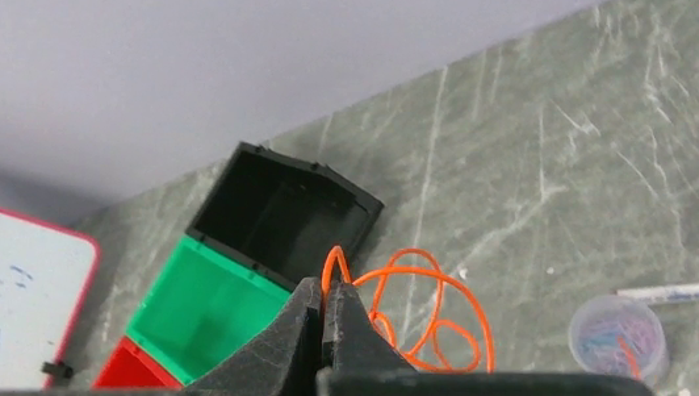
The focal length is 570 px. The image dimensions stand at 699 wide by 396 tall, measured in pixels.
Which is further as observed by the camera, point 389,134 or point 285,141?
point 285,141

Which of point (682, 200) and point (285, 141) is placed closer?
point (682, 200)

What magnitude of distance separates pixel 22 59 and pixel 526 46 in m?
0.55

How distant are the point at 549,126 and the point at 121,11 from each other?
0.44 metres

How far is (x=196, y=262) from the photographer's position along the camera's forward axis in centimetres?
62.0

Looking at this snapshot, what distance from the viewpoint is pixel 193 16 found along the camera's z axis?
596mm

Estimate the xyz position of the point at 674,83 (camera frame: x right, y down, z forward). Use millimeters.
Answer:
(284, -99, 497)

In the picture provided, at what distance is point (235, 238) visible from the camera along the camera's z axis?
659 millimetres

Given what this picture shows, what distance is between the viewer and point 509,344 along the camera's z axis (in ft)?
1.52

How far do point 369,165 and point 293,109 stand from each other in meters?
0.14

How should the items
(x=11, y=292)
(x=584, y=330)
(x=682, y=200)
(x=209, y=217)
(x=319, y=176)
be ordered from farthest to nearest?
(x=11, y=292), (x=209, y=217), (x=319, y=176), (x=682, y=200), (x=584, y=330)

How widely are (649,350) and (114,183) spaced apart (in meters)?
0.72

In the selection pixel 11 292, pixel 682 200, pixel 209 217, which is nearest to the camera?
pixel 682 200

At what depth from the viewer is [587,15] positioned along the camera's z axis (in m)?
0.58

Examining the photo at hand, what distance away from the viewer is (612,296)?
38.8 centimetres

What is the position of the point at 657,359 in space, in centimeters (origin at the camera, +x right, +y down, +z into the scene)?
(19.9, 10.4, 36.1)

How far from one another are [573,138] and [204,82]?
0.41 m

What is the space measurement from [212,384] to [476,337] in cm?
43.1

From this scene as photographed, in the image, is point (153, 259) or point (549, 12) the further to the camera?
point (153, 259)

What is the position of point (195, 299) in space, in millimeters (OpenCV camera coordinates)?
(-173, 114, 635)

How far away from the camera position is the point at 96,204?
0.88m

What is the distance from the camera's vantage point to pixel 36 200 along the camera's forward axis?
34.37 inches

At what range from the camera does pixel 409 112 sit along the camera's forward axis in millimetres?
641
